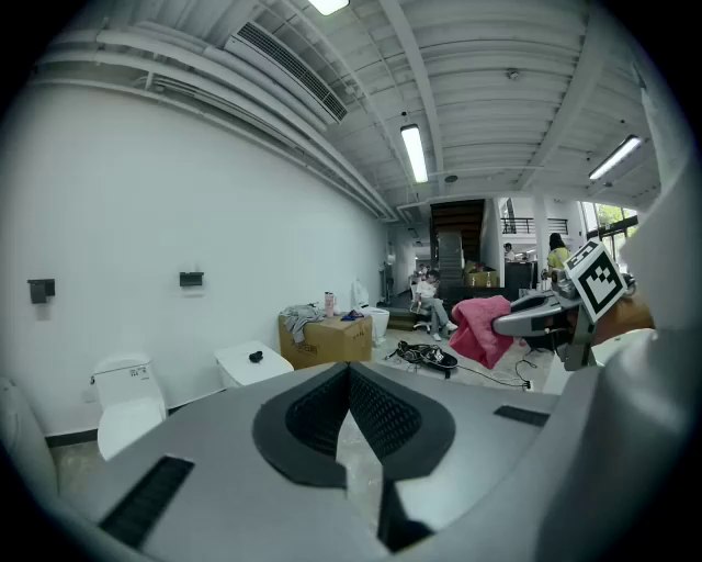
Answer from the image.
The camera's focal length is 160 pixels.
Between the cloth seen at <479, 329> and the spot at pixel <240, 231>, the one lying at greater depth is the spot at pixel <240, 231>.
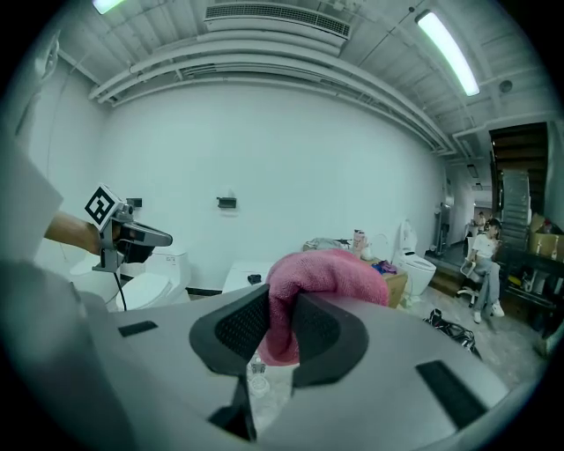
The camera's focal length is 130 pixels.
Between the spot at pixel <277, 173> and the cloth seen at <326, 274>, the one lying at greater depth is the spot at pixel <277, 173>.
